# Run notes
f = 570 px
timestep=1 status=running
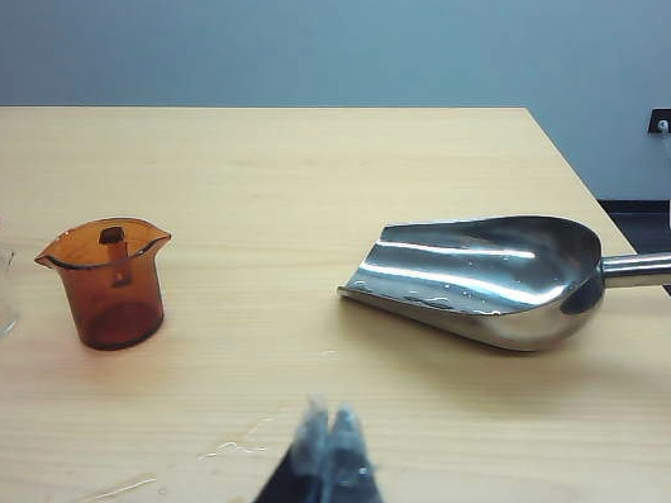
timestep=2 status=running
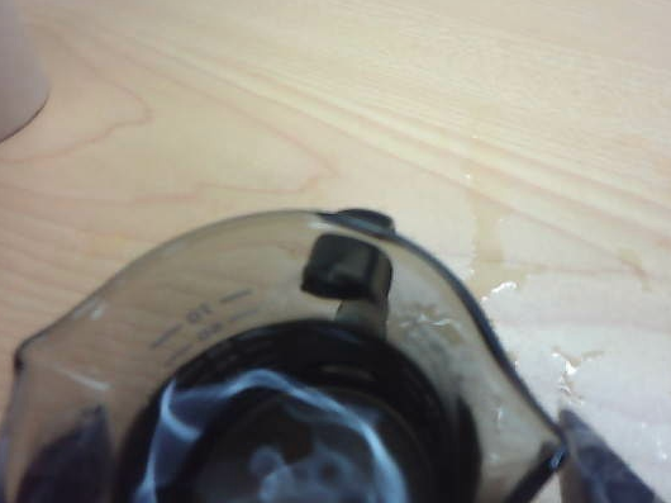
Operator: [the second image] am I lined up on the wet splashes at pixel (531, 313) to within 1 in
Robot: nope
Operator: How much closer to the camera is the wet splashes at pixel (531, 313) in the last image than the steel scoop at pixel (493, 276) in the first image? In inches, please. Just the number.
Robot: 10.2
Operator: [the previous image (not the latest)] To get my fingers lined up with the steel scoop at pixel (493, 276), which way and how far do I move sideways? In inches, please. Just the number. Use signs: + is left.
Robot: -3.1
